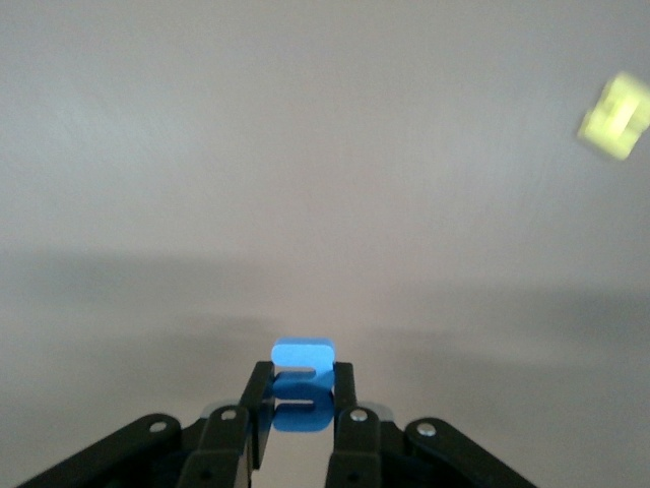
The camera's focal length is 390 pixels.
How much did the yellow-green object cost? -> Can't tell from the photo
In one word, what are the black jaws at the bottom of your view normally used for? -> Gripping
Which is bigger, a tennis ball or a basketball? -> A basketball is bigger than a tennis ball.
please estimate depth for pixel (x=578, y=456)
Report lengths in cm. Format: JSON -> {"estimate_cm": 26.0}
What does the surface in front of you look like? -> Plain, smooth and grey
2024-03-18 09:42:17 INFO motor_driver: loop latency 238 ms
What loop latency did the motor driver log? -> 238 ms
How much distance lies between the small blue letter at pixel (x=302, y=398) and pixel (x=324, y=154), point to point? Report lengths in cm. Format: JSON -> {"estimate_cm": 15.2}
